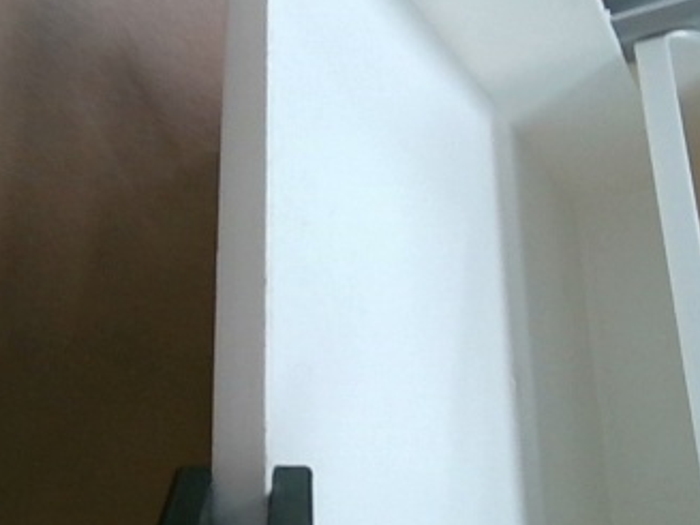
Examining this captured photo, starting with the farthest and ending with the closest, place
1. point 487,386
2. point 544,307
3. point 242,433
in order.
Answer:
point 544,307 > point 487,386 > point 242,433

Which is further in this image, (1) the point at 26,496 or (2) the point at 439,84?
(2) the point at 439,84

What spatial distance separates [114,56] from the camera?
261mm

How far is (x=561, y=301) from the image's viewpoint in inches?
14.72

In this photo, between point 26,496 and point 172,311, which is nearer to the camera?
point 26,496

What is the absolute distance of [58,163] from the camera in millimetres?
233

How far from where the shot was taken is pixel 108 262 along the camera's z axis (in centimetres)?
24.8

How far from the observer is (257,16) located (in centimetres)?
17.9

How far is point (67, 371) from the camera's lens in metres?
0.228

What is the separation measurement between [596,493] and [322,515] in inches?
7.26

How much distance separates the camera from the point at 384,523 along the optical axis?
23.3 cm

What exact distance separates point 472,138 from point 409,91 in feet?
0.157

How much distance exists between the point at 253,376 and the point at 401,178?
0.440 ft

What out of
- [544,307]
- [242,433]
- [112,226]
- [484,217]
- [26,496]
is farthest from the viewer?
[544,307]

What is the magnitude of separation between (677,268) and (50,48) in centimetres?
22.0

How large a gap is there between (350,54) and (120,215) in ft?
0.288

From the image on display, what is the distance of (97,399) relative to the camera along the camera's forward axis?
23.8 cm

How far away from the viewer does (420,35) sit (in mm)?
303

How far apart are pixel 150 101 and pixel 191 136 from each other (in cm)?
2.4

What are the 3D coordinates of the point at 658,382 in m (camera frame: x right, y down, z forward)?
(0.130, 0.050, 0.365)

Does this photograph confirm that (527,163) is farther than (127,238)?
Yes

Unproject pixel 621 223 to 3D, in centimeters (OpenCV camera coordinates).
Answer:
(12.5, -1.8, 39.1)

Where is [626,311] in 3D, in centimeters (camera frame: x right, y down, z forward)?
(12.3, 2.1, 38.2)
